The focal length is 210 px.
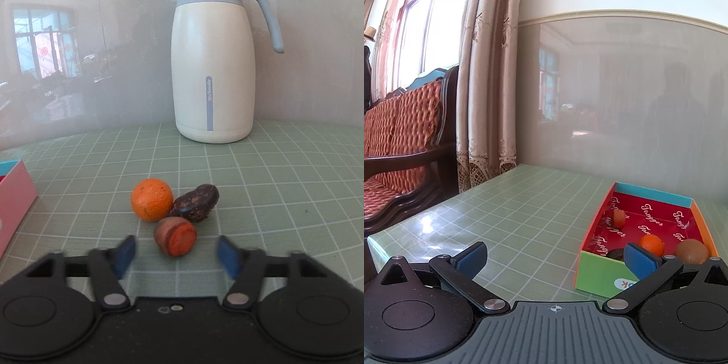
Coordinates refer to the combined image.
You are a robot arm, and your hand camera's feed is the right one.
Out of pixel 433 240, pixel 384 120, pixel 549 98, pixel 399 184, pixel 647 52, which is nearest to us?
pixel 433 240

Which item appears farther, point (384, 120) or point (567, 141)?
point (384, 120)

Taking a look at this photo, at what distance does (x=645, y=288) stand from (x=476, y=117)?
26.09 inches

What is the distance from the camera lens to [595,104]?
0.60 metres

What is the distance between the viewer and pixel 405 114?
2.750 feet

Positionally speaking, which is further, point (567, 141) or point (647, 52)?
point (567, 141)

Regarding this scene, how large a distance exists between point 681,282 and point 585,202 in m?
0.37

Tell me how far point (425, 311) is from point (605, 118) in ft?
2.09

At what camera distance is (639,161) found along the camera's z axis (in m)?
0.58

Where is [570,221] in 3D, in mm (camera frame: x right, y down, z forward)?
(43, 70, 362)

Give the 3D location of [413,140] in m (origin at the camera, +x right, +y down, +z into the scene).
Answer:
(-0.573, -0.188, 0.766)

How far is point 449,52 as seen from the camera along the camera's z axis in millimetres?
943

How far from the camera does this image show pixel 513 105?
26.19 inches

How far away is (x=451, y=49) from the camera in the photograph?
930 millimetres

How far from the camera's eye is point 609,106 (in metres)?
0.58

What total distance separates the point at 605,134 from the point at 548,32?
418 millimetres

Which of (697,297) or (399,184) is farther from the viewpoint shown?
(399,184)

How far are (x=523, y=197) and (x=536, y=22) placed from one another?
2.081ft

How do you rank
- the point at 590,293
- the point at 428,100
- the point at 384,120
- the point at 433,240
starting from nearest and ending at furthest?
the point at 590,293 → the point at 433,240 → the point at 428,100 → the point at 384,120

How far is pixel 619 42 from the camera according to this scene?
1.660 ft

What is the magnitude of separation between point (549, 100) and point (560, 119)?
0.08 m

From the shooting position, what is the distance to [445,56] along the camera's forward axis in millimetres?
969

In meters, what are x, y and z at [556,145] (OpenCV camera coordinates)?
(0.035, -0.121, 0.698)
